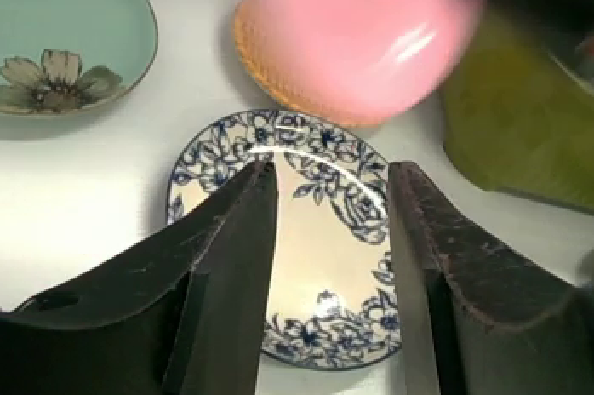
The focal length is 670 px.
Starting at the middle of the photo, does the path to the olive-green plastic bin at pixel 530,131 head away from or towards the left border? away from
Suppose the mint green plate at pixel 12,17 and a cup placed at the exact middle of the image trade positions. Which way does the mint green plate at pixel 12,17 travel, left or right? right
